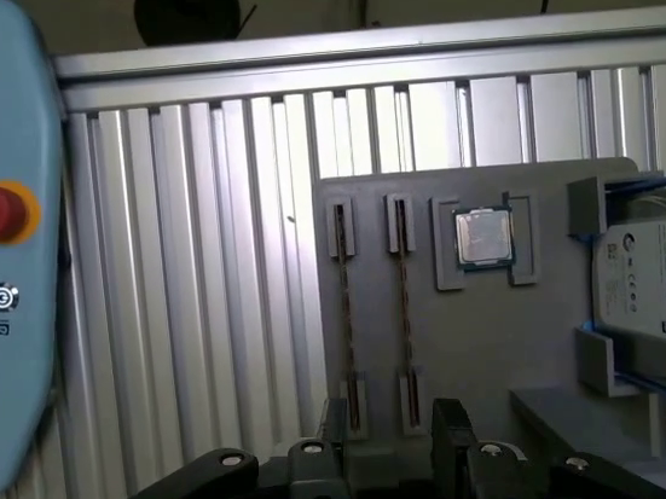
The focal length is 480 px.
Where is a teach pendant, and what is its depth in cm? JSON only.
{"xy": [6, 215], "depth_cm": 25.5}
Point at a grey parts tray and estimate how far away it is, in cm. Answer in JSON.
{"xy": [484, 372], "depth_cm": 30.5}
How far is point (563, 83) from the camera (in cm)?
30.5
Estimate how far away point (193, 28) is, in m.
1.107
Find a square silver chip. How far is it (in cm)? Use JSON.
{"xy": [484, 237], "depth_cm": 29.0}
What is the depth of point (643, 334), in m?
0.251
